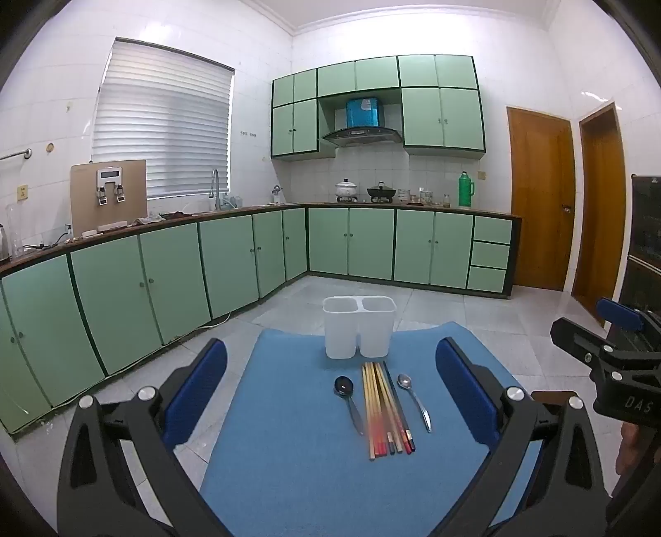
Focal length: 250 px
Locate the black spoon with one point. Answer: [347, 396]
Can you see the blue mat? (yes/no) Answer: yes
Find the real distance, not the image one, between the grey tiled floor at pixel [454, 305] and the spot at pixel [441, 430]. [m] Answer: 1.85 metres
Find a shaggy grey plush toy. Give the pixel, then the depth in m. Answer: I don't see a shaggy grey plush toy.
